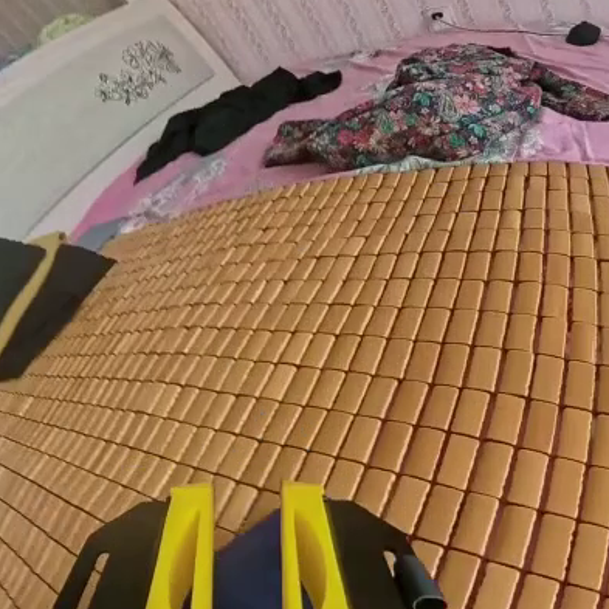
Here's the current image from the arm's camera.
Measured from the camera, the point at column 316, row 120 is 0.92m away.
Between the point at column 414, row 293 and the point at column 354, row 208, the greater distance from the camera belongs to the point at column 354, row 208.
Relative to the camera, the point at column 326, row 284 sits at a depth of 0.48m.
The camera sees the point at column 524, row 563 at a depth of 0.20m.
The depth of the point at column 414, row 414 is 0.31m.
